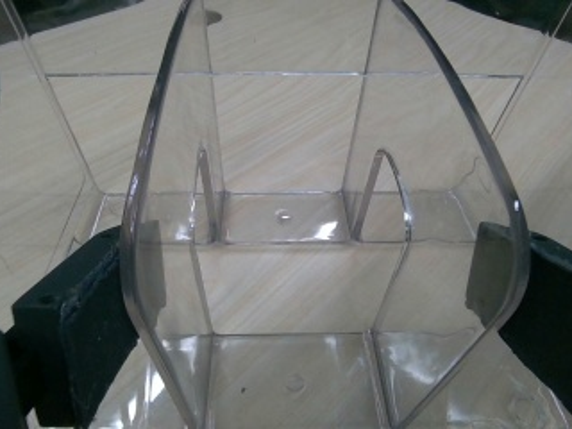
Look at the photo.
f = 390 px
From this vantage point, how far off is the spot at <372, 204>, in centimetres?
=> It's about 24.2 centimetres away.
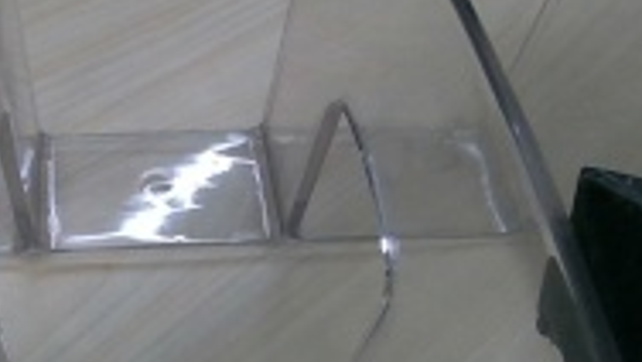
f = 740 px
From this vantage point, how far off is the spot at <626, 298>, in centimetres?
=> It's about 9.6 centimetres away.
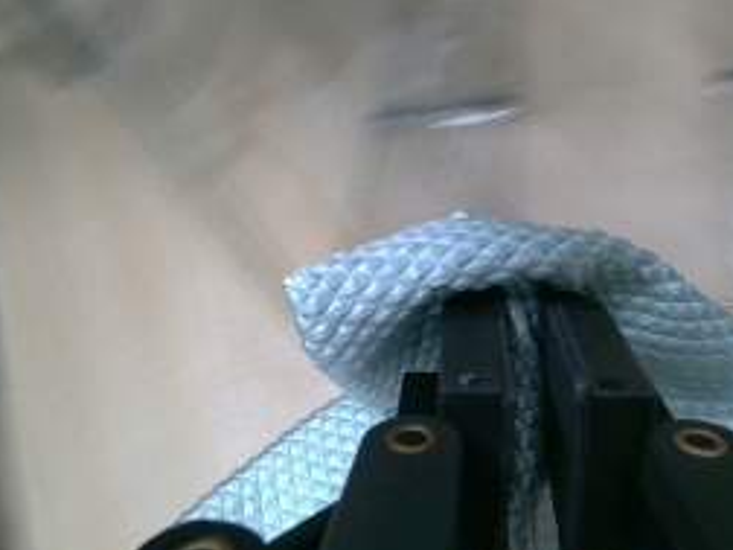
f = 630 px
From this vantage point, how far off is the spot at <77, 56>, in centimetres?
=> It's about 26.8 centimetres away.
